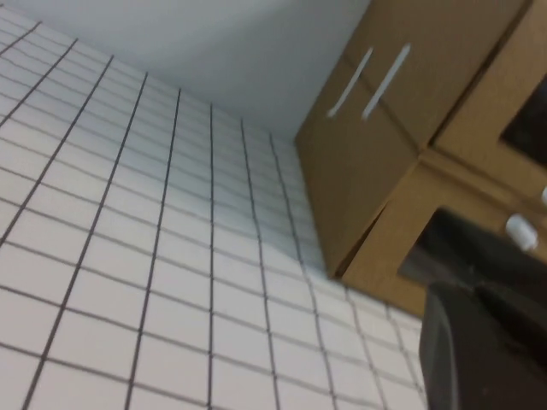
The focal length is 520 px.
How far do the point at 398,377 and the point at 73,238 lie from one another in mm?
286

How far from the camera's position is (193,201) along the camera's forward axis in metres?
0.499

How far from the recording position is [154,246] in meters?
0.409

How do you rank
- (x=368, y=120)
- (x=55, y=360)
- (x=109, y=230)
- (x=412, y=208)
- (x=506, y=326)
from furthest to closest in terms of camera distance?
(x=368, y=120), (x=412, y=208), (x=109, y=230), (x=55, y=360), (x=506, y=326)

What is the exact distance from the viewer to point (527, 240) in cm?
48.0

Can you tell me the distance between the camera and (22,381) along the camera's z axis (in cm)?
26.3

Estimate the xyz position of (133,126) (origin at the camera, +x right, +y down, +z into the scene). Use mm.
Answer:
(-146, -93, 567)

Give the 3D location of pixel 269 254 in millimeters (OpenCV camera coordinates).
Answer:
(2, 41, 492)

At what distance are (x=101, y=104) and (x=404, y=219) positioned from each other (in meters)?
0.346

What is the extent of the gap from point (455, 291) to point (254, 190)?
19.09 inches

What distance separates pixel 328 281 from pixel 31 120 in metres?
0.314

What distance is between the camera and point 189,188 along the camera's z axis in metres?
0.516

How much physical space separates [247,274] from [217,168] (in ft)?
0.592

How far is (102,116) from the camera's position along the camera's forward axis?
1.808ft

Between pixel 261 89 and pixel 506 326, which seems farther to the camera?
pixel 261 89

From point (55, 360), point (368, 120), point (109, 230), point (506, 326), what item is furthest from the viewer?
point (368, 120)

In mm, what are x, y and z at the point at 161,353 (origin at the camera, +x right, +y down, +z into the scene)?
(-67, 89, 325)

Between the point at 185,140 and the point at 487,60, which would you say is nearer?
the point at 487,60

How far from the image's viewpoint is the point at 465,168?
0.455m

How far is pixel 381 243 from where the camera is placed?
1.622 ft

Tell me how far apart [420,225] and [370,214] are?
4.7 centimetres

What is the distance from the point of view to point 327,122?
68.6 centimetres

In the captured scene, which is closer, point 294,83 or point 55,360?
point 55,360
